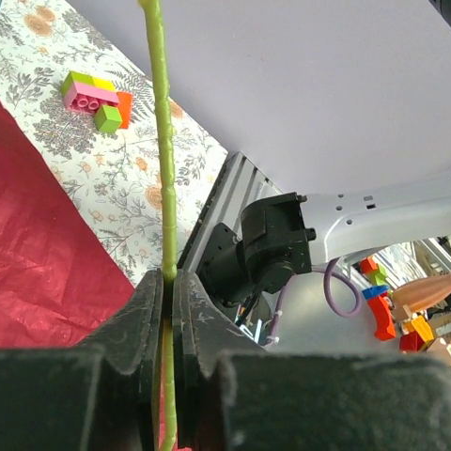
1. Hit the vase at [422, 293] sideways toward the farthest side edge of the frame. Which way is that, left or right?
left
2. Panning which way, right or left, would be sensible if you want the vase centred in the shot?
right
